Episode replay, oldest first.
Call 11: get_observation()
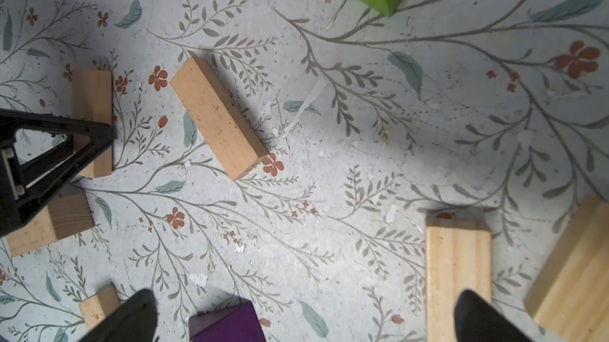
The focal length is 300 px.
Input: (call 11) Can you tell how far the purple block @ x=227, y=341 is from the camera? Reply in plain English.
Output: The estimated depth of the purple block @ x=227, y=341 from the camera is 7.6 in.
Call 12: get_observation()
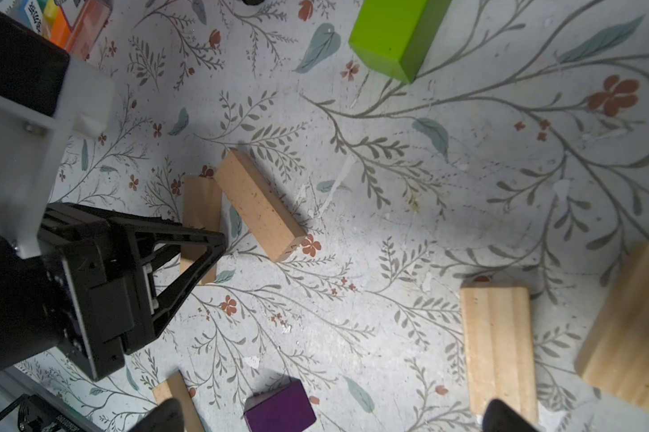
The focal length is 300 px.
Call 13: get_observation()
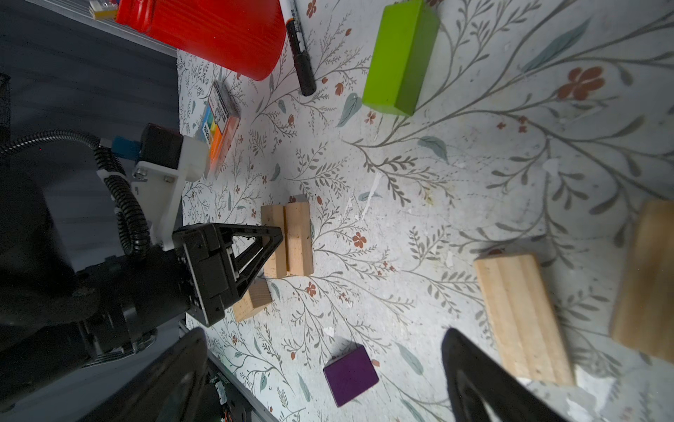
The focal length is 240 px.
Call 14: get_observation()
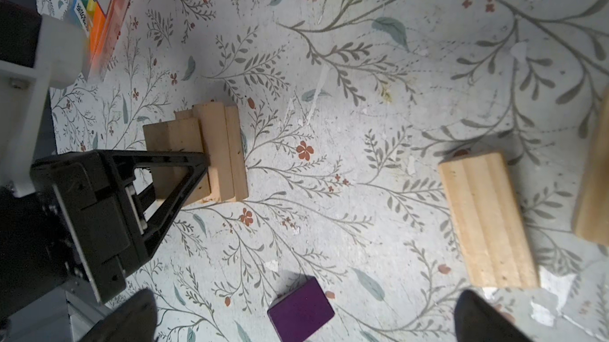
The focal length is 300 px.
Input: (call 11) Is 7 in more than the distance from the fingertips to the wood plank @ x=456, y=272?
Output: Yes.
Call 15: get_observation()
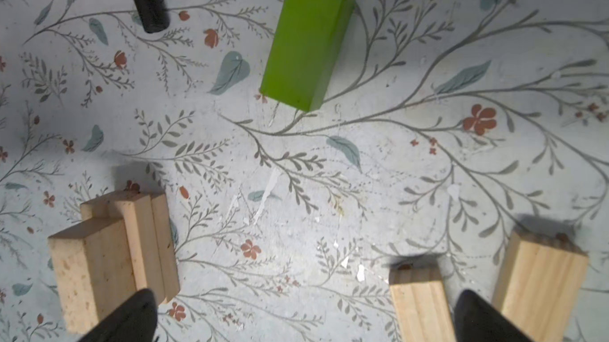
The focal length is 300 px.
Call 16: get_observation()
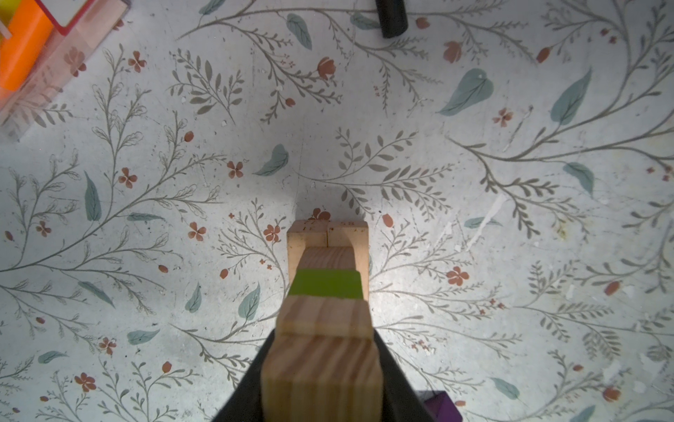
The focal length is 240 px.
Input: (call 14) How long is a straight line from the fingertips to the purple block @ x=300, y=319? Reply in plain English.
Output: Straight-line range from the fingertips to the purple block @ x=300, y=319: 5.6 in.
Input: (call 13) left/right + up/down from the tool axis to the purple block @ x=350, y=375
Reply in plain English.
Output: To center the purple block @ x=350, y=375 on the tool axis, the gripper moves 0.9 in to the right and 5.1 in down.
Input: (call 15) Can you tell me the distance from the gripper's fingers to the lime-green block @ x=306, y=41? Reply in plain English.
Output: Distance from the claw tips to the lime-green block @ x=306, y=41 is estimated at 4.4 in.
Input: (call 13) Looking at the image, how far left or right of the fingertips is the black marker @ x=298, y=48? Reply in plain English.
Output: I need to move sideways to line up with the black marker @ x=298, y=48, and the move is 1.0 in to the left.
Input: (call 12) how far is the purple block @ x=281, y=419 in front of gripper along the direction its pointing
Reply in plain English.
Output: The forward distance from the fingertips along the tool axis to the purple block @ x=281, y=419 is 2.8 in.
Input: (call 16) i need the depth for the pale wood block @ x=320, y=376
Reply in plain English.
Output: The estimated depth of the pale wood block @ x=320, y=376 from the camera is 2.2 in.
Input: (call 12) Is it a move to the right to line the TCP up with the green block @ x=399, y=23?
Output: Yes.
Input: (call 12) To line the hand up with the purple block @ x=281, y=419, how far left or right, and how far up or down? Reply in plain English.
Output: The planar move that aligns the end effector with the purple block @ x=281, y=419 is 1.3 in to the left and 4.0 in down.
